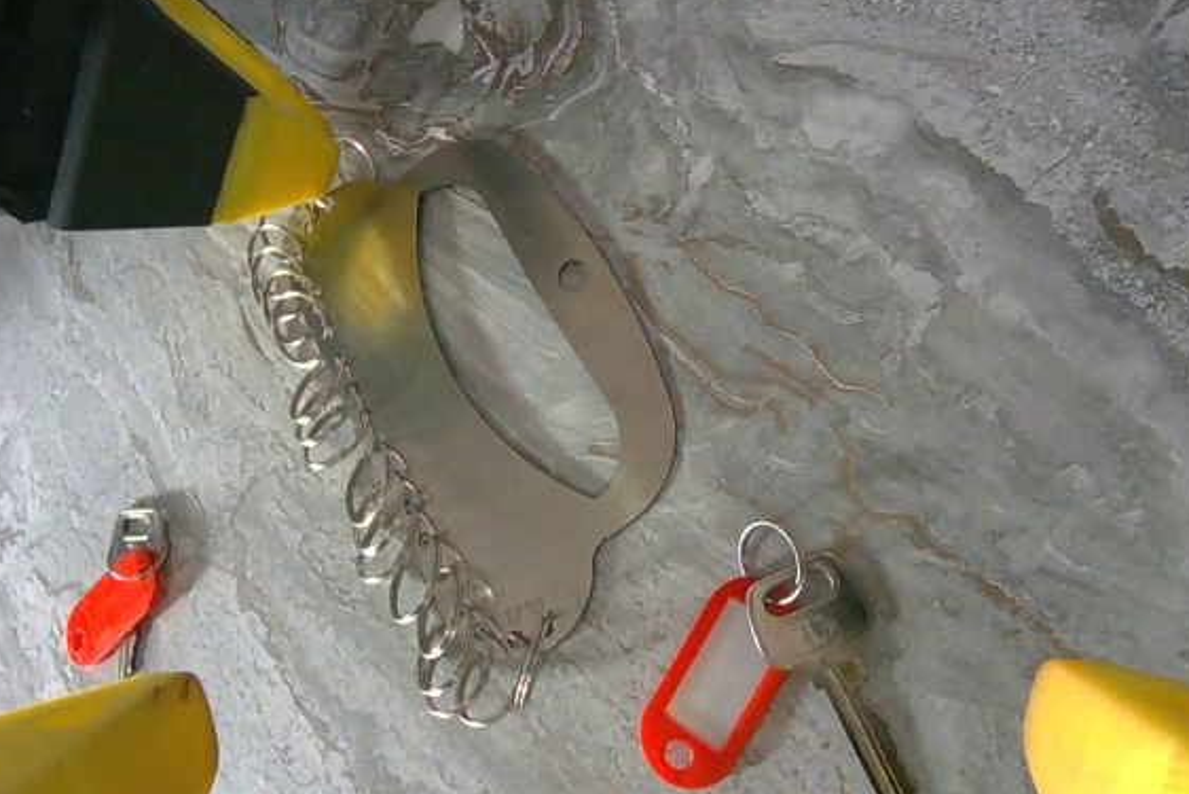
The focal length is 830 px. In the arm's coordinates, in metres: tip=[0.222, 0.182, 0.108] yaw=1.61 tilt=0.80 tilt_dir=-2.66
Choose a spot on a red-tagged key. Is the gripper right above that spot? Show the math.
Red-tagged key: pixel (769, 672)
Where the gripper would land: (794, 661)
Error right in the image ≈ -0.006 m
Error up in the image ≈ -0.002 m
Image right, in the arm's axes = (cos(yaw), sin(yaw)) = (cos(1.61), sin(1.61)) = (-0.039, 0.999)
Image up, in the arm's axes = (-sin(yaw), cos(yaw)) = (-0.999, -0.039)
Move = error right × image right + error up × image up = -0.006 × (-0.039, 0.999) + (-0.002) × (-0.999, -0.039) = (0.002, -0.006) m
Goal = tip + move = (0.222, 0.182) + (0.002, -0.006) = (0.224, 0.176) m
Distance to move = √(0.002² + (-0.006)²) = 0.006 m
Lined up (within 0.02 m)? 0.006 < 0.02, so yes
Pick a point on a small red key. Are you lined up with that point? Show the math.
Small red key: pixel (108, 612)
Where the gripper would land: (794, 661)
Error right in the image ≈ -0.211 m
Error up in the image ≈ 0.014 m
Image right, in the arm's axes = (cos(yaw), sin(yaw)) = (cos(1.61), sin(1.61)) = (-0.039, 0.999)
Image up, in the arm's axes = (-sin(yaw), cos(yaw)) = (-0.999, -0.039)
Move = error right × image right + error up × image up = -0.211 × (-0.039, 0.999) + 0.014 × (-0.999, -0.039) = (-0.006, -0.211) m
Goal = tip + move = (0.222, 0.182) + (-0.006, -0.211) = (0.216, -0.029) m
Distance to move = √((-0.006)² + (-0.211)²) = 0.211 m
Lined up (within 0.02 m)? 0.211 ≥ 0.02, so no
